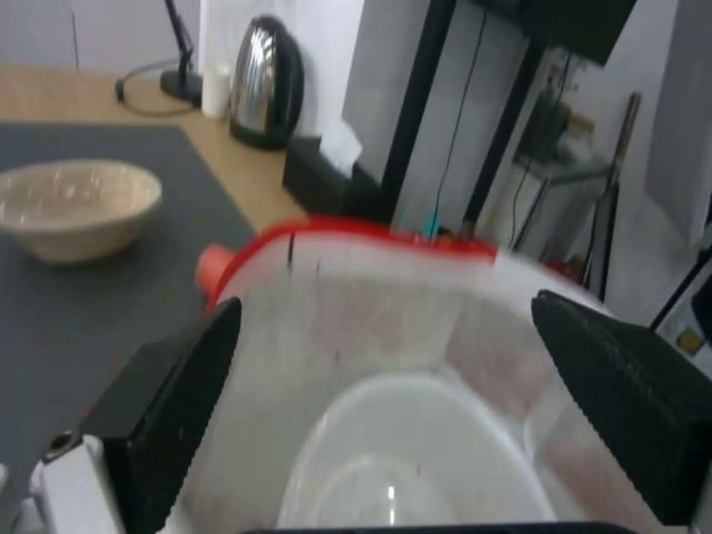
(1) How far is the spot at (582, 93) located from the spot at (599, 97)?
1: 0.22 m
2: 0.12 m
3: 0.43 m
Solution: 2
(2) What distance separates the spot at (352, 28) from the camera?
1: 0.79 m
2: 2.58 m
3: 1.43 m
Solution: 1
(3) Where along the depth axis is the spot at (599, 97), counting from the camera?
1: 8.70 m
2: 1.04 m
3: 4.28 m
4: 2.11 m
Solution: 4
